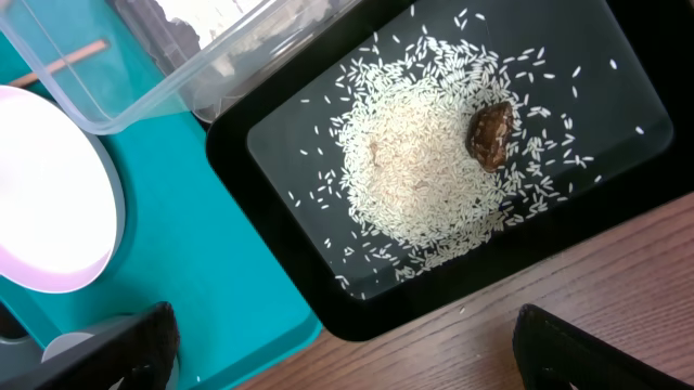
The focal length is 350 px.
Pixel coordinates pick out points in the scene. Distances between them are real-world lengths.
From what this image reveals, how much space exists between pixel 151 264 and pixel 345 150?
21.2cm

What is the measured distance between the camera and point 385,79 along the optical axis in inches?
9.48

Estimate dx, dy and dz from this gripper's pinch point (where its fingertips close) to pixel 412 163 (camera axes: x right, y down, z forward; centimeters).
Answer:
(4.9, -5.7, 15.5)

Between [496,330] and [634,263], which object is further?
[496,330]

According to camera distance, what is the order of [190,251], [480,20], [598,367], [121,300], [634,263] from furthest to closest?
[121,300] > [190,251] > [634,263] > [480,20] > [598,367]

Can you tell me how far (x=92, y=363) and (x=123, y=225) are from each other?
289 mm

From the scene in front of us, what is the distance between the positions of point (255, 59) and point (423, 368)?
0.276m

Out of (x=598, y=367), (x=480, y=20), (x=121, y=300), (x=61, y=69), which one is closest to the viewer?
(x=598, y=367)

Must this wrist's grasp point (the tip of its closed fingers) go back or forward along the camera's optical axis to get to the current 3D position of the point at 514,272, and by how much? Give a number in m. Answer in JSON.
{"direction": "forward", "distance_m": 0.129}

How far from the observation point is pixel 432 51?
0.230 metres

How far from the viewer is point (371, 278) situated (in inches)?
11.13

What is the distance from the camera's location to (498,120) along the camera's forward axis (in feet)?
0.718

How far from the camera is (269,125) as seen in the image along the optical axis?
0.266m

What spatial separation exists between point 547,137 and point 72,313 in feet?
1.516

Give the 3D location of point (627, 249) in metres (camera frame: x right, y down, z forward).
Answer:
(0.195, 0.039, 0.239)

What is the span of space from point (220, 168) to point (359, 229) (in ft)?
0.364

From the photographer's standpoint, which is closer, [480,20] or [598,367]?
[598,367]

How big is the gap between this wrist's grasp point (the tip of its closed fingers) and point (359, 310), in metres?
0.198

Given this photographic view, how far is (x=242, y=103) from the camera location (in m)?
0.229

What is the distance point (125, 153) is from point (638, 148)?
14.99 inches

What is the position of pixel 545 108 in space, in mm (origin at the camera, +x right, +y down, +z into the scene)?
(130, -55, 225)

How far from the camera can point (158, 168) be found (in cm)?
29.4

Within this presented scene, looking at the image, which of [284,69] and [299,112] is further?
[299,112]

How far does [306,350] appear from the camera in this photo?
12.44 inches

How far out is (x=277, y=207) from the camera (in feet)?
0.905

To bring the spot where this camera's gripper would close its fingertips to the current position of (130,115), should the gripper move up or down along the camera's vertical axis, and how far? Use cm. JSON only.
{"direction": "up", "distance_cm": 7.4}

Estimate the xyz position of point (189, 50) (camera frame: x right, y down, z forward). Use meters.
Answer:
(-0.112, -0.104, 0.253)
